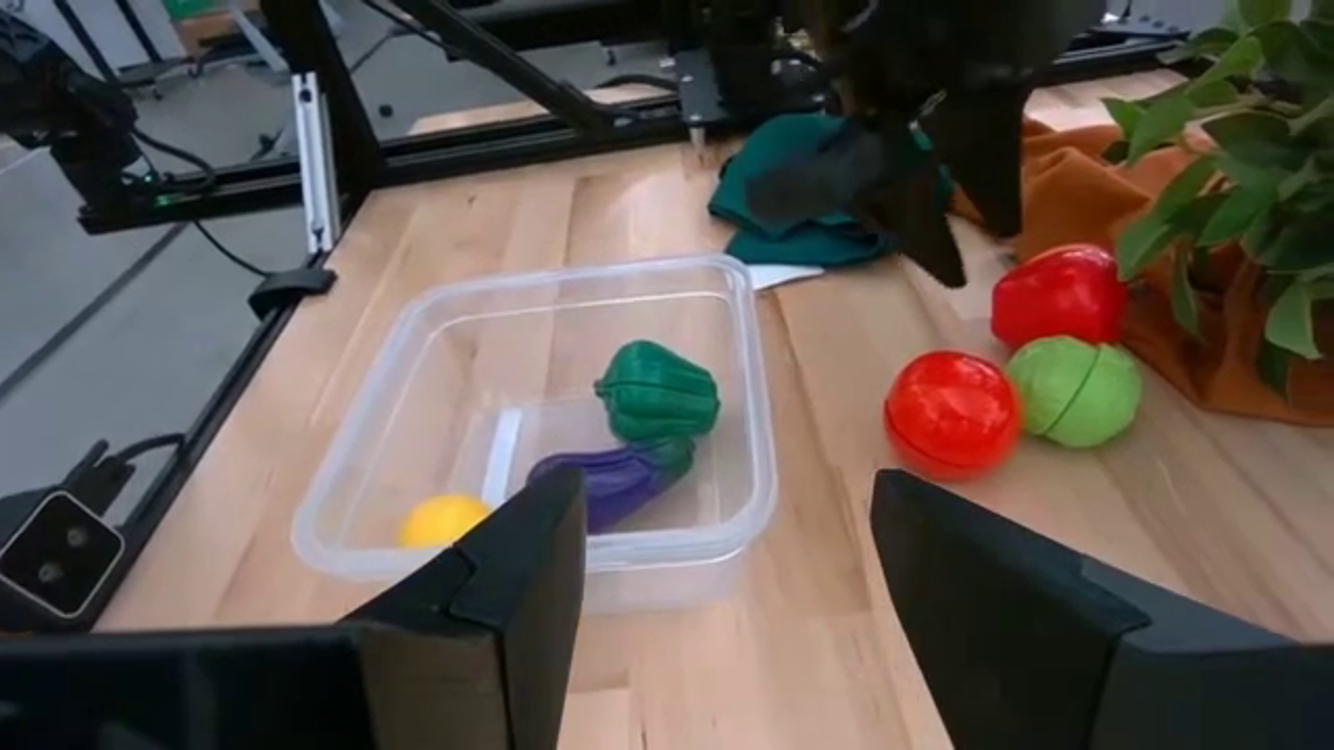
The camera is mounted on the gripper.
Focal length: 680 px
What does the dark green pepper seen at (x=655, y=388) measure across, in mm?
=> 55mm
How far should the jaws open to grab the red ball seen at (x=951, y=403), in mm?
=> 53mm
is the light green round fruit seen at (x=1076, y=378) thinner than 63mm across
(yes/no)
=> Yes
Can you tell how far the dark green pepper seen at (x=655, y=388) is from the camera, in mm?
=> 298mm
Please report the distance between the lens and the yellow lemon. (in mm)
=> 260mm
